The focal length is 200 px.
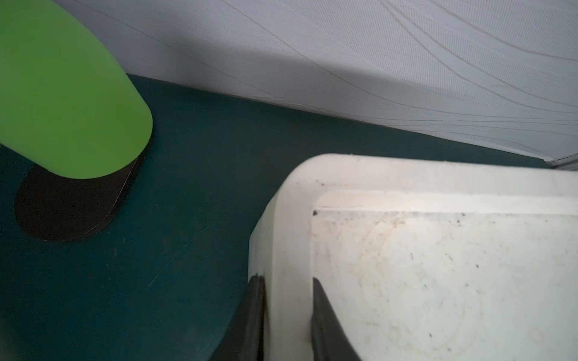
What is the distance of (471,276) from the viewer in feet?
0.398

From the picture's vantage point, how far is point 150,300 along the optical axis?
280 millimetres

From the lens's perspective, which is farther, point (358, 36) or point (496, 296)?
point (358, 36)

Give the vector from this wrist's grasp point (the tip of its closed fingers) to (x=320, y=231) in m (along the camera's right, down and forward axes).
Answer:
(0.020, -0.020, 0.022)

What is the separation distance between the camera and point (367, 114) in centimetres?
42.4

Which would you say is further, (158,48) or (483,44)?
(158,48)

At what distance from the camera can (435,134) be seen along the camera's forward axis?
0.457 m

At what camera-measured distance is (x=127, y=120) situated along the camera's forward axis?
6.39 inches

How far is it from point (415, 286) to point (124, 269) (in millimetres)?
354

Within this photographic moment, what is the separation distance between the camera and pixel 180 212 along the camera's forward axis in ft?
1.055

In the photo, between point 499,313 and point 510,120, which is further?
point 510,120

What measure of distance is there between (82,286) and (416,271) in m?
0.393

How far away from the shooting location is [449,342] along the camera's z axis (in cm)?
11.0

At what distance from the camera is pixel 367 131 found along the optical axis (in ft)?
1.413

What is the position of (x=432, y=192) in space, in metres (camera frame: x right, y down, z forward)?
(0.069, 0.007, 0.096)

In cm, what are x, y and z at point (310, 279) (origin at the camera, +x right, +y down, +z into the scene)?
(0.9, 3.6, 7.4)

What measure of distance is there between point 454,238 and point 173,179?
36.1cm

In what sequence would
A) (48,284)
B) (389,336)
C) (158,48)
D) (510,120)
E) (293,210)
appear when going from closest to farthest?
(293,210) < (389,336) < (48,284) < (158,48) < (510,120)

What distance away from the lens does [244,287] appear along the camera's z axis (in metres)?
0.306

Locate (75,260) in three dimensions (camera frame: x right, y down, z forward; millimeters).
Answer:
(-292, 111, 279)

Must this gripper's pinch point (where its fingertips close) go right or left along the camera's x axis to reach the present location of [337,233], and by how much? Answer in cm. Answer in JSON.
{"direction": "right", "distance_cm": 3.0}

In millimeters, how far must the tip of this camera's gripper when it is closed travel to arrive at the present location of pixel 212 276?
252

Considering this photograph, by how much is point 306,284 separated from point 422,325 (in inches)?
3.42

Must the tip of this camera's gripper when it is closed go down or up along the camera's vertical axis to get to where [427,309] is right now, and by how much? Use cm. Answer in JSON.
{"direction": "down", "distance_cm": 2.0}

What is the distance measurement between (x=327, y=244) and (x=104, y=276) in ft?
1.095

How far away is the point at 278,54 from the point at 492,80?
0.354 m

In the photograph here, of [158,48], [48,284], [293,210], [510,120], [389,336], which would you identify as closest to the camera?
[293,210]
